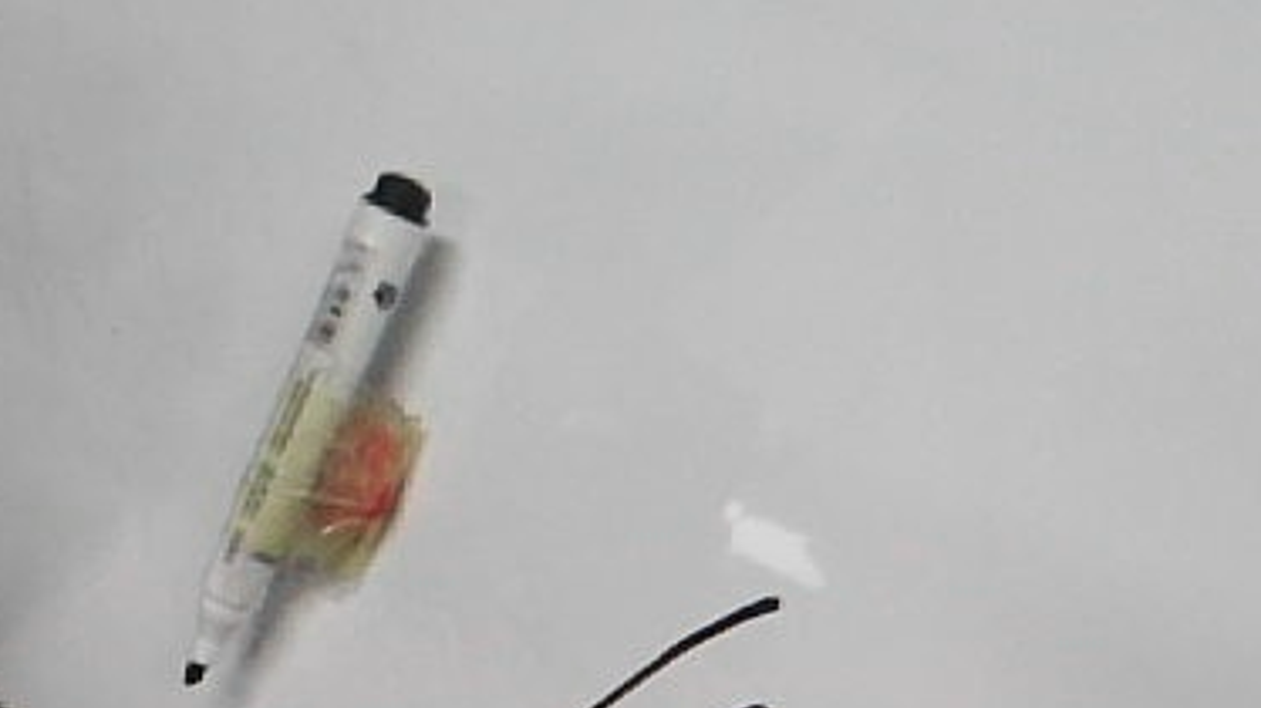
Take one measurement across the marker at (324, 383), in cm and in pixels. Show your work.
Actual size ≈ 12.7 cm
Edges: (204, 675), (409, 180)
Apparent size = √((409 - 204)² + (675 - 180)²) = 536 px
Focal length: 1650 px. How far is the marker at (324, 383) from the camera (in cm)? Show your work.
Depth = focal length × actual size / apparent size = 1650 × 12.7 / 536 = 39.1 cm
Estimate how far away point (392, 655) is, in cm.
38.5
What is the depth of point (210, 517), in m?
0.428
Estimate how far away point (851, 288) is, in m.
0.321
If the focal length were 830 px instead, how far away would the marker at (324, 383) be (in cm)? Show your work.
Depth = focal length × actual size / apparent size = 830 × 12.7 / 536 = 19.7 cm
